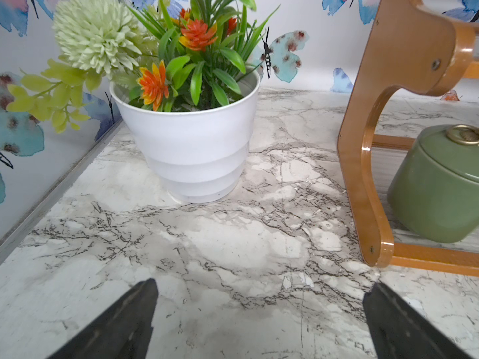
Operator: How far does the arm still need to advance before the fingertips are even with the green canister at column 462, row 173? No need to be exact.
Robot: Roughly 3in ahead of the tips.
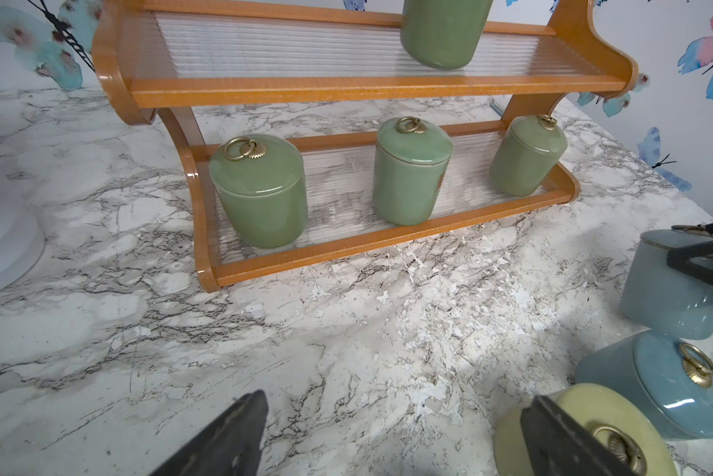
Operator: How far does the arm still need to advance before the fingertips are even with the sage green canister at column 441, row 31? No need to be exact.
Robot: Roughly 9in ahead of the tips.
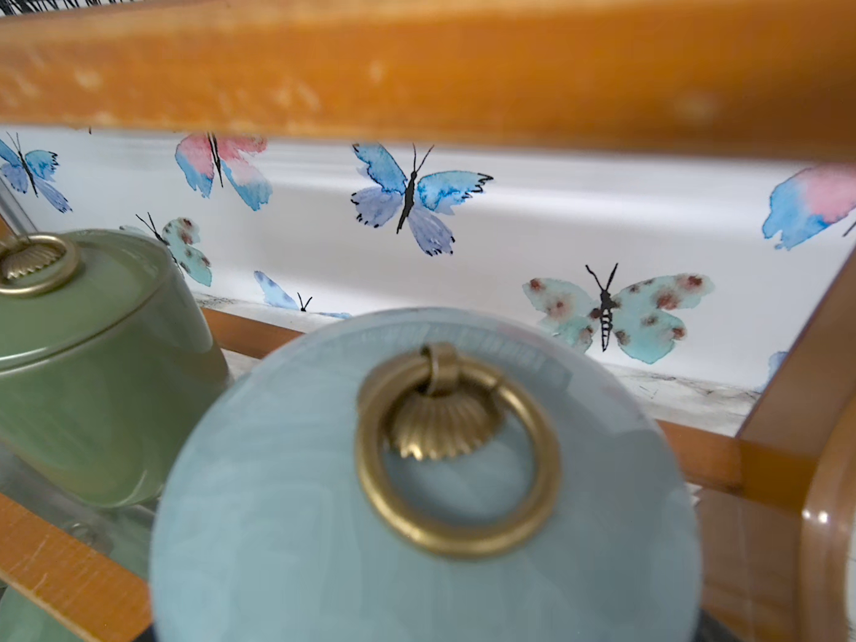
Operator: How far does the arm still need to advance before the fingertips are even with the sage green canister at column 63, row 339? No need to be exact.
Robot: Roughly 2in ahead of the tips.
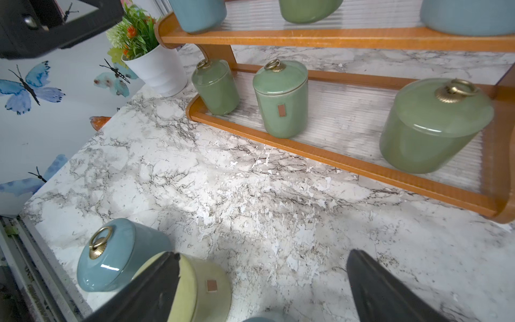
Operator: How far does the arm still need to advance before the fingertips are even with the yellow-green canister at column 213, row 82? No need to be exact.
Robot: Roughly 11in ahead of the tips.
